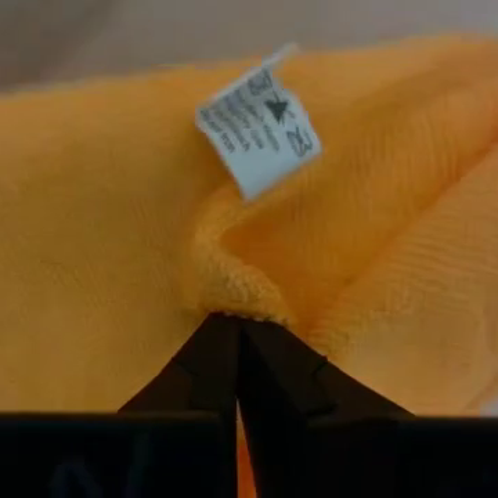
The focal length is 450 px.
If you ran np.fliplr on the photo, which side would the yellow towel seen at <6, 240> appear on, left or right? right
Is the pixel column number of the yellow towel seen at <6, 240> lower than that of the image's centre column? yes
